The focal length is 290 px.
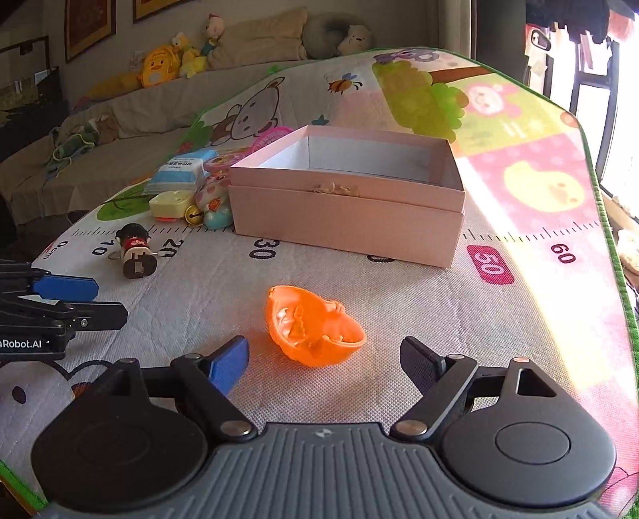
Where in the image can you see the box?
(348, 195)

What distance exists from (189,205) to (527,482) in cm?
34.4

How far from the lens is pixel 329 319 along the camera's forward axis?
0.140 meters

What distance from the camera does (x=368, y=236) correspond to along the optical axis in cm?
23.8

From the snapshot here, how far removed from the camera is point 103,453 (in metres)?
0.038

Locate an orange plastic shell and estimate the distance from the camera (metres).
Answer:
[314, 326], 0.138 metres

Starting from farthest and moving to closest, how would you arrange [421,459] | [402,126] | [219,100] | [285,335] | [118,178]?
[219,100], [118,178], [402,126], [285,335], [421,459]

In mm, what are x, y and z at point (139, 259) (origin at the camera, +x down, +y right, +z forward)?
(-8, -158, 221)

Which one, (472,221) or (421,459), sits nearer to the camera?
(421,459)

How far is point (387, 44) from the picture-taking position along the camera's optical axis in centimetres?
105.4

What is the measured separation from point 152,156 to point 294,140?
77.9 centimetres

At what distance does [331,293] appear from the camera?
8.48 inches

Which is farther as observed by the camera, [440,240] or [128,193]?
[128,193]

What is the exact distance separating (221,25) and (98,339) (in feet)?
5.297

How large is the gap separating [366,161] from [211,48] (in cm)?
136.1

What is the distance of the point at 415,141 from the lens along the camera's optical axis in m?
0.353

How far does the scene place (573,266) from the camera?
0.219 metres

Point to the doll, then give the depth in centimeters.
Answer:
[134,249], 22.4 centimeters

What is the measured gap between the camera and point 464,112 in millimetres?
436

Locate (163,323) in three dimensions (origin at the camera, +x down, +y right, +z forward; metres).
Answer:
(0.039, -0.115, 0.191)
